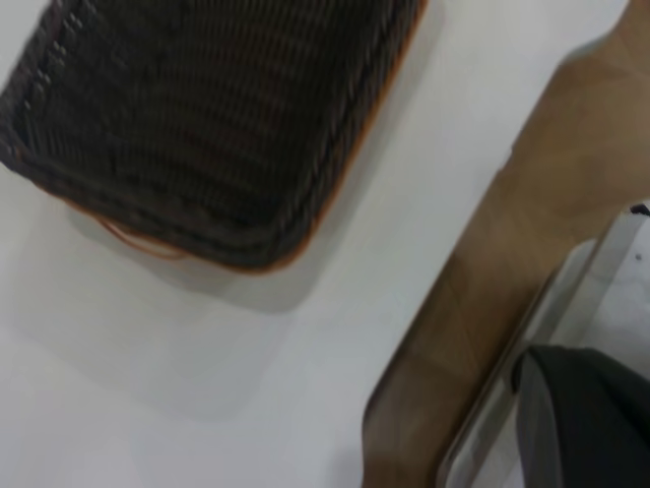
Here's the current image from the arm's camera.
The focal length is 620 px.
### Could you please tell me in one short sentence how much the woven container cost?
I'm sorry, but I can't tell its price from the photo.

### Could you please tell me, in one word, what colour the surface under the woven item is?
White

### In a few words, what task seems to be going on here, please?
Unclear, perhaps approaching a container

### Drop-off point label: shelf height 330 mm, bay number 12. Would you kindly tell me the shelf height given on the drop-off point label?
It is 330 mm.

### please estimate depth for the spot @ <203, 112>
(Unit: inches) Digits only.
17.5

### Depth reading at the surface at <613, 169> (inches)? Digits only.
51.1

### Depth reading at the surface at <542, 48> (inches)? Digits only.
19.3

